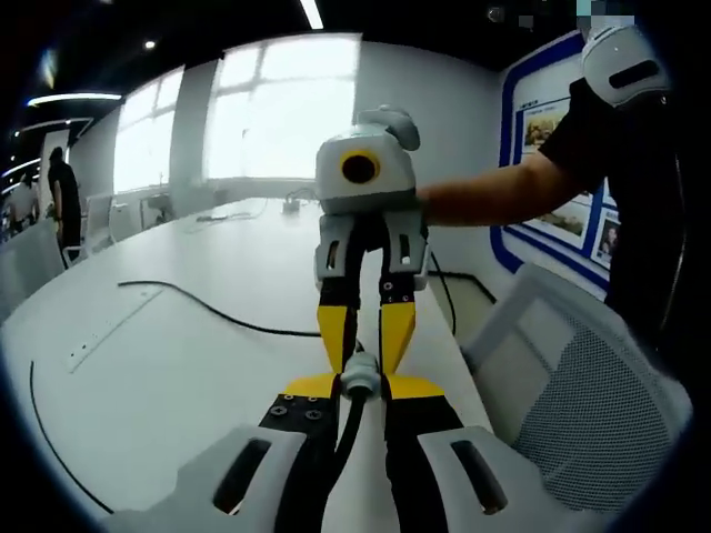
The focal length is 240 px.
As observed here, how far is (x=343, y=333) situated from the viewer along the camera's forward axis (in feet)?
0.46

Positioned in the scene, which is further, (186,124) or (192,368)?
(186,124)

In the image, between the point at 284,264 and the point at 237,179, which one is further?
the point at 237,179

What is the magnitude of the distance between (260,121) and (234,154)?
1.587 feet

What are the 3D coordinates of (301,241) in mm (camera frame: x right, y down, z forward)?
(-190, -88, 748)

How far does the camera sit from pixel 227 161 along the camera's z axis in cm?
222.4

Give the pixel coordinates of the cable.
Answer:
(348, 434)

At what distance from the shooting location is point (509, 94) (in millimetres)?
1494

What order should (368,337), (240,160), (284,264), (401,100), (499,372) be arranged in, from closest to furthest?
1. (499,372)
2. (368,337)
3. (284,264)
4. (401,100)
5. (240,160)

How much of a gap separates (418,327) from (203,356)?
325mm

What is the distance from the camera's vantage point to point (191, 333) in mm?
277

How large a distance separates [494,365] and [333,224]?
11.05 inches

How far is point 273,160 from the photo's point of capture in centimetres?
221.4

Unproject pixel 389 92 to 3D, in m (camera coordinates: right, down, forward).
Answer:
(0.289, -1.726, 1.829)

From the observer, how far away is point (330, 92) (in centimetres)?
190.7

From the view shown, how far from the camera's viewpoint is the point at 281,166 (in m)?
2.23

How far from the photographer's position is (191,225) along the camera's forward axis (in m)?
0.86

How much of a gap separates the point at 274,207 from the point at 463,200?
4.348 feet
